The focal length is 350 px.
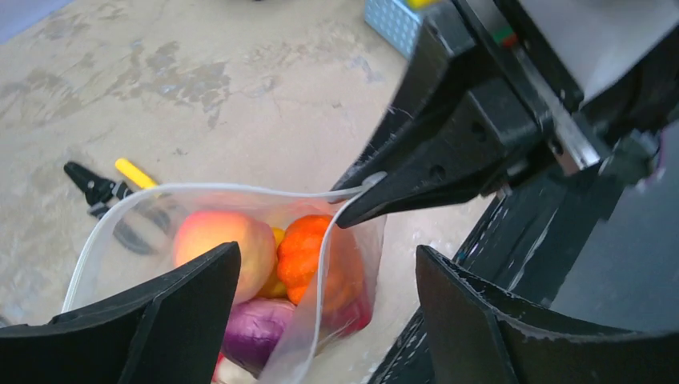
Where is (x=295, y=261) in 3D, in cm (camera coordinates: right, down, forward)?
(-3.7, 5.2, 26.4)

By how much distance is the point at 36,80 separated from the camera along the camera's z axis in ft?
1.62

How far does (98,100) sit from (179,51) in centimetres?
13.5

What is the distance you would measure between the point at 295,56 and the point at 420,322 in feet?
1.38

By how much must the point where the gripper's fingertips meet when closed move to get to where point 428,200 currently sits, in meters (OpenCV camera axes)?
(0.055, -0.021, 0.045)

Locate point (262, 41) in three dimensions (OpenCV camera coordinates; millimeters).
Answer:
(-129, -240, 542)

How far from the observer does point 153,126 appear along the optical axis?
47.7cm

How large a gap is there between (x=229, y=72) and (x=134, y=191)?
0.716 feet

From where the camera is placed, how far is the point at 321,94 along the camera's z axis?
513mm

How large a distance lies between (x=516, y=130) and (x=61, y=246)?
506 mm

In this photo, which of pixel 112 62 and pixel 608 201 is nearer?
pixel 608 201

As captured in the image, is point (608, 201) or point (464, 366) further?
point (608, 201)

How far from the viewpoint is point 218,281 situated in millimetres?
121

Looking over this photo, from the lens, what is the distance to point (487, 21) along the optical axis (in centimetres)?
11.2

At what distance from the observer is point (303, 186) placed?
1.507 ft

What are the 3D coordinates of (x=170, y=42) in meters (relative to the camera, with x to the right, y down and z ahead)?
(-0.269, -0.233, 0.530)

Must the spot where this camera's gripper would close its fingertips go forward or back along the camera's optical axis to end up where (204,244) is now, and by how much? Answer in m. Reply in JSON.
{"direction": "forward", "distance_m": 0.089}

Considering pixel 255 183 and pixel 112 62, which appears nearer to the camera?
pixel 255 183

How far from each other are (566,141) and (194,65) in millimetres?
537

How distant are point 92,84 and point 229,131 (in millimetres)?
217

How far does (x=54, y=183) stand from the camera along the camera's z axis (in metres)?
0.44

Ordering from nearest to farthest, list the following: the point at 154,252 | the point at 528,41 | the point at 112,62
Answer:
the point at 528,41 → the point at 154,252 → the point at 112,62

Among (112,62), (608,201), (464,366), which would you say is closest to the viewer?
(464,366)

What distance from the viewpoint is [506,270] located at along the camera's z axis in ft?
1.41

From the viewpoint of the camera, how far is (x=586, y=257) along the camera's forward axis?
43.9cm

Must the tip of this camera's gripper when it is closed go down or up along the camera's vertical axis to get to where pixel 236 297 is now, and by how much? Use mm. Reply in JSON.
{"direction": "down", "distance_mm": 50}

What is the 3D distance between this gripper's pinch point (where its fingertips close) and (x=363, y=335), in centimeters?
29.0
